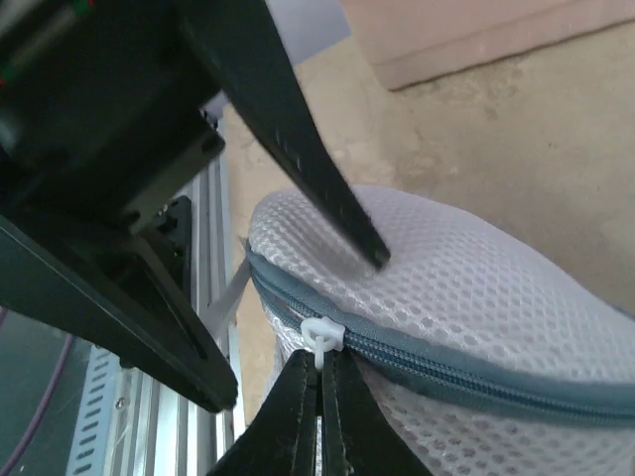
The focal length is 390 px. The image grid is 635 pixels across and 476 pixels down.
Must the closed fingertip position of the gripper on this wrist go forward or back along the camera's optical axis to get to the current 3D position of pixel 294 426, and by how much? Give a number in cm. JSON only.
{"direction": "back", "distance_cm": 3.5}

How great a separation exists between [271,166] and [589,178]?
29.8cm

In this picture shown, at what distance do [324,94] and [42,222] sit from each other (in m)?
0.42

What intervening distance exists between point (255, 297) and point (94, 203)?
0.23m

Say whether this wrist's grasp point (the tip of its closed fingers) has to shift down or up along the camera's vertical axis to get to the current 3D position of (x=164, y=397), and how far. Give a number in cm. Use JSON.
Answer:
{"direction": "down", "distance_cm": 10.0}

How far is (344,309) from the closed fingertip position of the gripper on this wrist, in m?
0.02

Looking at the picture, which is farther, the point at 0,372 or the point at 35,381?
the point at 0,372

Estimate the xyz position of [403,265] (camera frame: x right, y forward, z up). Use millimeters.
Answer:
(24, 111, -8)

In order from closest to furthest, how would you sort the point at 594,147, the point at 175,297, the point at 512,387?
the point at 512,387 → the point at 175,297 → the point at 594,147

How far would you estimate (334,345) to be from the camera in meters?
0.09

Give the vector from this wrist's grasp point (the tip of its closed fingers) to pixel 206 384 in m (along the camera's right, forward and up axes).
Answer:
(-0.029, 0.003, -0.005)

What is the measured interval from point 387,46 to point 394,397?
35.7 cm

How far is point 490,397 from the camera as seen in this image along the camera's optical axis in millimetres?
82

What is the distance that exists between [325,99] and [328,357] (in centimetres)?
42.7

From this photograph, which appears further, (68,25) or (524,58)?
(524,58)

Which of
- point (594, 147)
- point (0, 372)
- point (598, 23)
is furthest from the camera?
point (0, 372)

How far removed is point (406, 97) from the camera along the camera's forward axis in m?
0.40

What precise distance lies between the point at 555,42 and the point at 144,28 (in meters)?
0.39

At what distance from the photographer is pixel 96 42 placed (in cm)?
8.7

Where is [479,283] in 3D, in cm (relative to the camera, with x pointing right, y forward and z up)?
(4.4, 10.6, -1.3)

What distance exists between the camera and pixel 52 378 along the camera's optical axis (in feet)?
1.28

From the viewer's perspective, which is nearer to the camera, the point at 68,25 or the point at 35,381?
the point at 68,25

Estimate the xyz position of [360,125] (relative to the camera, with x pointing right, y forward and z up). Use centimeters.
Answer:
(4.5, 41.1, 11.7)

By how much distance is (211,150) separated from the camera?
0.14m

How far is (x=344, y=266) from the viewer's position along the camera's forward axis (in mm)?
111

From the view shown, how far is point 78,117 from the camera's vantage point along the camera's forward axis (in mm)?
95

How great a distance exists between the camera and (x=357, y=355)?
8.7 centimetres
